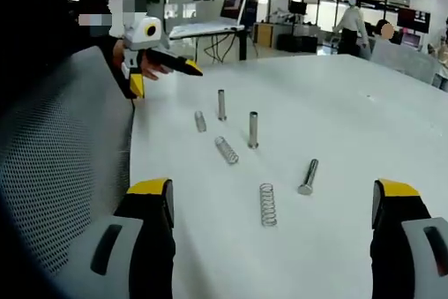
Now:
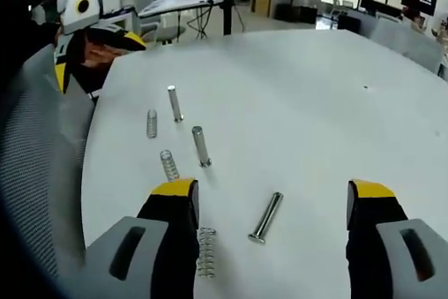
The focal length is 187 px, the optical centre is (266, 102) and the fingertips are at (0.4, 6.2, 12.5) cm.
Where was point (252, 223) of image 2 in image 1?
[300, 178]
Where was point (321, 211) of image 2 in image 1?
[349, 178]
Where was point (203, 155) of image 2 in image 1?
[254, 138]
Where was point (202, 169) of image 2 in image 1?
[251, 150]
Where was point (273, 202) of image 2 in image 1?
[313, 165]
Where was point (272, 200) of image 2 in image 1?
[312, 164]
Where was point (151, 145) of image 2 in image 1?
[203, 136]
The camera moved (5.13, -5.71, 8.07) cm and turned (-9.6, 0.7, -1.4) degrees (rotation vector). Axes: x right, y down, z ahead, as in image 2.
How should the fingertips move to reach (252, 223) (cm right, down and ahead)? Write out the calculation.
In image 1: (300, 178)
Lens distortion: too large to triangulate
Estimated depth ≈ 15.8 cm
Right of the camera ≈ -1.4 cm
Down from the camera ≈ 12.1 cm
Offset = (right, down, depth) - fingertips = (-1.4, 12.1, 15.8) - (0.4, 6.2, 12.5) = (-1.8, 5.9, 3.3) cm
Between the fingers? no
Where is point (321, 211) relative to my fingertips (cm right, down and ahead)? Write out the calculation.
In image 1: (349, 178)
Lens distortion: too large to triangulate
Estimated depth ≈ 17.2 cm
Right of the camera ≈ 6.0 cm
Down from the camera ≈ 11.9 cm
Offset = (right, down, depth) - fingertips = (6.0, 11.9, 17.2) - (0.4, 6.2, 12.5) = (5.6, 5.7, 4.7) cm
Between the fingers? no
